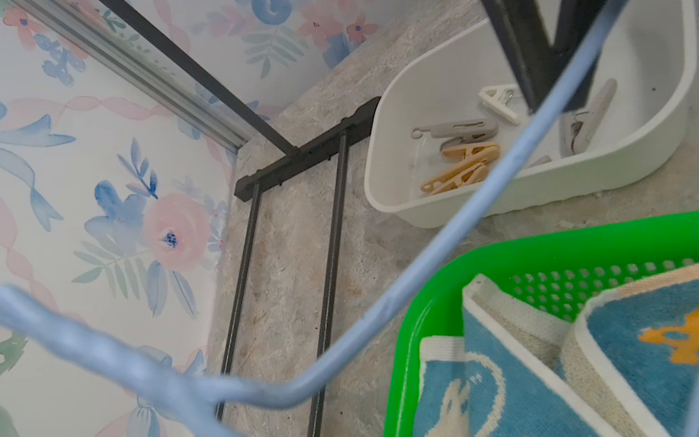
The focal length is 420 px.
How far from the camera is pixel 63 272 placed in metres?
0.53

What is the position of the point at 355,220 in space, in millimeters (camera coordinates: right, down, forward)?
(4, 6, 531)

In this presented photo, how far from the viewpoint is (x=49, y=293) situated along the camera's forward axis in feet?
1.66

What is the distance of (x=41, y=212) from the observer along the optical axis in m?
0.54

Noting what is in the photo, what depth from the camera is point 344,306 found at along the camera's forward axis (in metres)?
0.48

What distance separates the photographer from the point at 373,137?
1.521 ft

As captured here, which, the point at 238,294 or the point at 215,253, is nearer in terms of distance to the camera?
the point at 238,294

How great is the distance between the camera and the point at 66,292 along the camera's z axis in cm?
52.3

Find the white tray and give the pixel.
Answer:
(637, 133)

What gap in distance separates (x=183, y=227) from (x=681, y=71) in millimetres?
645

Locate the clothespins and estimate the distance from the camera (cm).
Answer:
[465, 170], 44.3 cm

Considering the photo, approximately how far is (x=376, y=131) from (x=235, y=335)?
331 mm

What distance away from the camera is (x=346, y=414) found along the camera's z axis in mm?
416

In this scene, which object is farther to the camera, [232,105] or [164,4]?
[164,4]

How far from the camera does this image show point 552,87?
12.7 cm

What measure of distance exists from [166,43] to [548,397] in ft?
1.69

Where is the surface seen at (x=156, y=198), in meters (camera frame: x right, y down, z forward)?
(-0.332, -0.030, 0.694)

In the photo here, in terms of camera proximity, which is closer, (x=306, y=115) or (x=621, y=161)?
(x=621, y=161)

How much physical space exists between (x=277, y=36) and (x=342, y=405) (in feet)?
1.88
